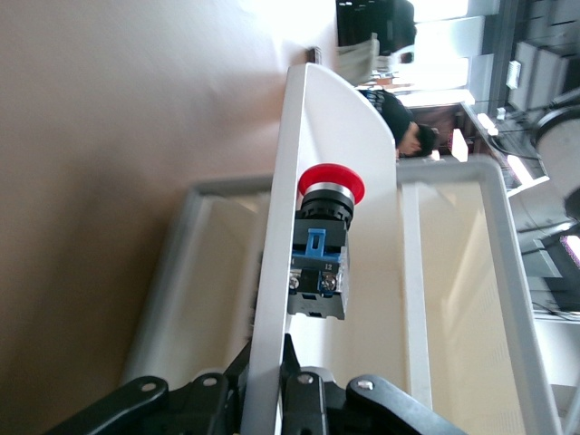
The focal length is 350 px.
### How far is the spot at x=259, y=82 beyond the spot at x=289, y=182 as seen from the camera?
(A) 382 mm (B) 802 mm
(A) 382 mm

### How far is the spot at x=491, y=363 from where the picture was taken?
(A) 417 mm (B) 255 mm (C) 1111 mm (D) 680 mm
(B) 255 mm

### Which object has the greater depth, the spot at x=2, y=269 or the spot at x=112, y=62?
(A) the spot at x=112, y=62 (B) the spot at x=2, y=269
(A) the spot at x=112, y=62

